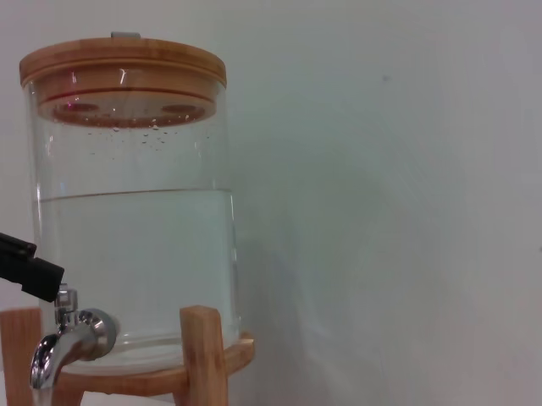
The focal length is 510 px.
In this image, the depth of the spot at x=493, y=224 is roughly 39.8 cm.
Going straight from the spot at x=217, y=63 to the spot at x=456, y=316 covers 27.4 cm.
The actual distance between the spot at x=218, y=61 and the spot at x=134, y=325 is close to 20.0 cm.
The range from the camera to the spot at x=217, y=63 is 38.6 cm.
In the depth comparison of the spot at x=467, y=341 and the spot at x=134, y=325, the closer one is the spot at x=134, y=325.
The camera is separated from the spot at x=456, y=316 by 41.5 cm.
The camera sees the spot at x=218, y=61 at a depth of 38.6 cm.
